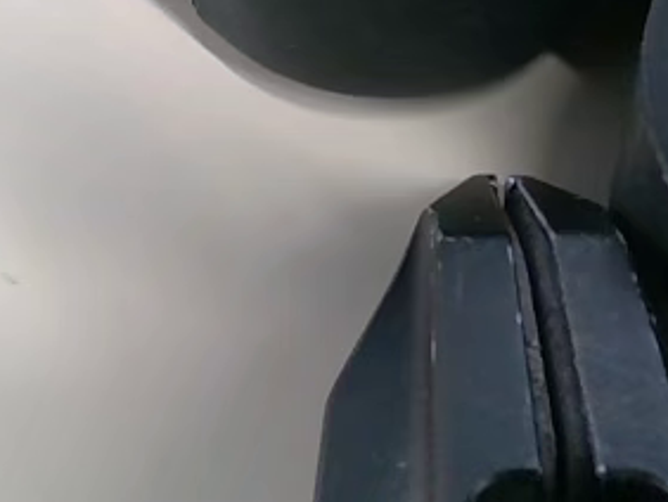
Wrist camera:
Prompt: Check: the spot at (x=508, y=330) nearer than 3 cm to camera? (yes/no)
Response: No

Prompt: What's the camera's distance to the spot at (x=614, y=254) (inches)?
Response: Estimated at 3.1 in.

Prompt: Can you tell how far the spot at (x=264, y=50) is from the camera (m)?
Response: 0.105 m.

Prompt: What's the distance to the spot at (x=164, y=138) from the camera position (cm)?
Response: I'd say 10.8 cm.

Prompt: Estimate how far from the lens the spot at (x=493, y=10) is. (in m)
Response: 0.091 m.

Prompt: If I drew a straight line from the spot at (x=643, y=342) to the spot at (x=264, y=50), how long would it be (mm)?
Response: Around 56 mm, point to point.

